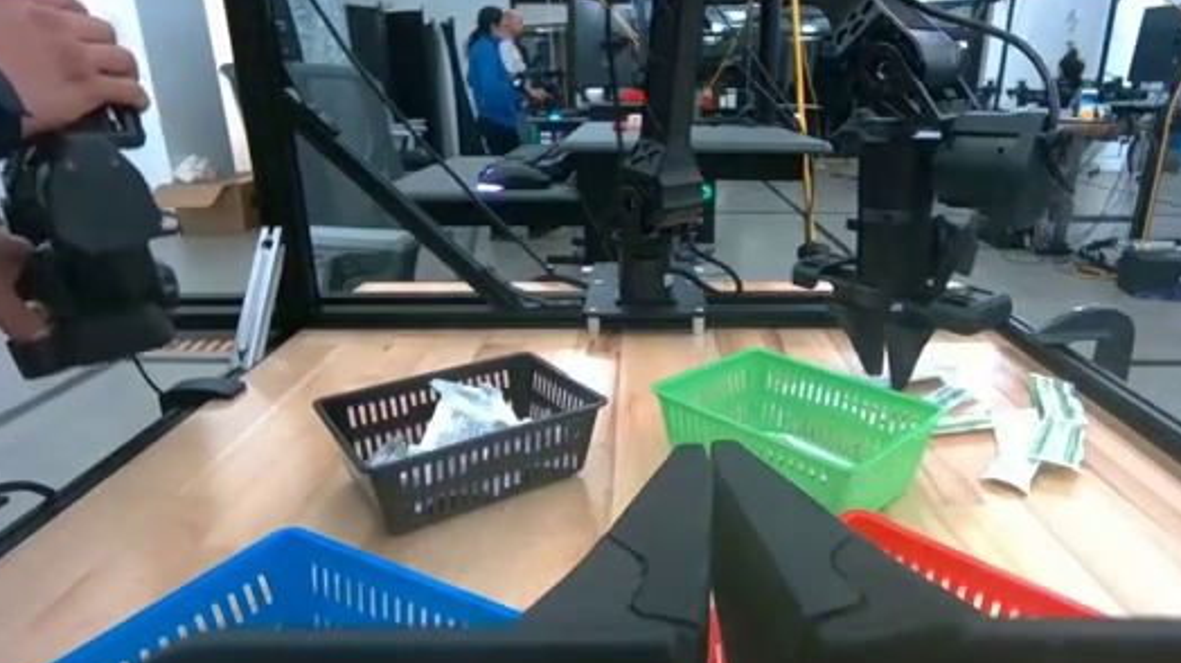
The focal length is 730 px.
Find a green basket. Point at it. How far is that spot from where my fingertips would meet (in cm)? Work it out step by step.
Where the fingertips would meet: at (718, 470), depth ≈ 10.9 cm
Green basket: at (751, 398), depth ≈ 54.2 cm
Ahead = object depth - fingertip depth = 54.2 - 10.9 = 43.3 cm
Right of the fingertips ≈ 6.6 cm
Down from the fingertips ≈ 2.0 cm
Straight-line distance = √(ahead² + right² + down²) = √(43.3² + 6.6² + 2.0²) = 43.8 cm
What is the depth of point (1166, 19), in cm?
334.3
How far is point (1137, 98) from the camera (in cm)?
340.4
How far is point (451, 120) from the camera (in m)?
3.327
